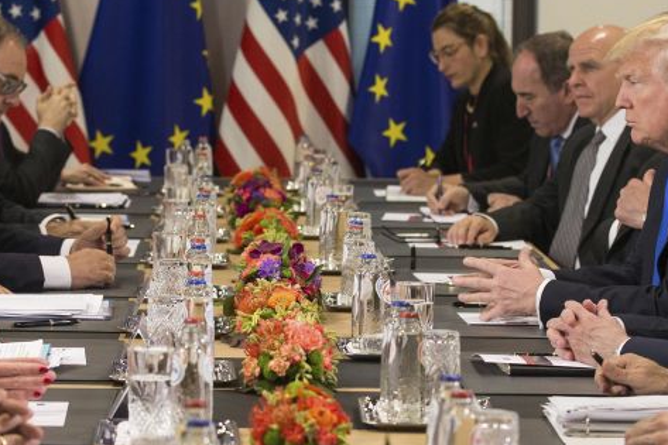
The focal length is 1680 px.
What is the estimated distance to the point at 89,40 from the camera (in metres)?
9.26

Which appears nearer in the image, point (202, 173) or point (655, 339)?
point (655, 339)

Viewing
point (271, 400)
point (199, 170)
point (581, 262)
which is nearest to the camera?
point (271, 400)

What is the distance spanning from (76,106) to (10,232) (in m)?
2.74

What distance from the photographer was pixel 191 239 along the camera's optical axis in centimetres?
440

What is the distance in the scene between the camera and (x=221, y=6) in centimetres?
960

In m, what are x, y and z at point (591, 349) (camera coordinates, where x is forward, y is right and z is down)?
(3.59, 0.55, 0.27)

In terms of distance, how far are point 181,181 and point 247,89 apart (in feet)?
9.72

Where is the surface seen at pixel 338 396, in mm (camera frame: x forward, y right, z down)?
(3216, 8, 333)

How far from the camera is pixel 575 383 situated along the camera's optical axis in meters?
3.40

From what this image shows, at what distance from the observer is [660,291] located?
442 centimetres

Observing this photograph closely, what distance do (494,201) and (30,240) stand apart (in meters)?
2.34

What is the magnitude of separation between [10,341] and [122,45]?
5.61 meters

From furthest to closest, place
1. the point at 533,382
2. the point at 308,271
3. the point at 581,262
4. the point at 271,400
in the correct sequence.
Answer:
the point at 581,262, the point at 308,271, the point at 533,382, the point at 271,400

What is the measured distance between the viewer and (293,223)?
4.87 meters

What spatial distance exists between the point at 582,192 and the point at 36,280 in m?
2.16

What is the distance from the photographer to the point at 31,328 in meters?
3.94

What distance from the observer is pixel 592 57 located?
597cm

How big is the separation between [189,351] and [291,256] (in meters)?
1.31

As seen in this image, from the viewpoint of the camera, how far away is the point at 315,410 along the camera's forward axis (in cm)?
253

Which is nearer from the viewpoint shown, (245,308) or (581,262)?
(245,308)

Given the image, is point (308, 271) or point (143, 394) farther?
point (308, 271)

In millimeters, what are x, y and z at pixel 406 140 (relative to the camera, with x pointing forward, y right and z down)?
(9309, 398, -453)
